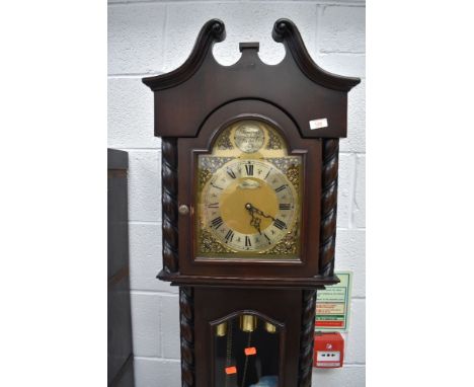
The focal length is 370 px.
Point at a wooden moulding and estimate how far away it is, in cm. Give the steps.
Location: (250, 84)
Edges: (143, 80), (356, 84)
Span in pixels = √((356 − 143)² + (84 − 80)²) = 213 px
Real span ≈ 48.3 cm
Distance = focal length × real span / span in pixels = 370 × 48.3 / 213 = 83.9 cm
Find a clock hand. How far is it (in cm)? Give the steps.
Location: (256, 219)
Edges: (247, 203), (260, 234)
Span in pixels = √((260 − 247)² + (234 − 203)²) = 34 px
Real span ≈ 8.0 cm
Distance = focal length × real span / span in pixels = 370 × 8.0 / 34 = 87.1 cm
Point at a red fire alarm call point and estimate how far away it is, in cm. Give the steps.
Location: (328, 350)
Edges: (327, 367), (329, 332)
Span in pixels = √((329 − 327)² + (367 − 332)²) = 35 px
Real span ≈ 10.8 cm
Distance = focal length × real span / span in pixels = 370 × 10.8 / 35 = 114.2 cm
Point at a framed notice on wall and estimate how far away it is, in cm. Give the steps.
Location: (334, 305)
Edges: (326, 329), (345, 272)
Span in pixels = √((345 − 326)² + (329 − 272)²) = 60 px
Real span ≈ 19.2 cm
Distance = focal length × real span / span in pixels = 370 × 19.2 / 60 = 118.4 cm
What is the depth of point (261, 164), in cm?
86.5
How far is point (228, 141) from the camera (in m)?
0.86
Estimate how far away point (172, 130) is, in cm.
85.6
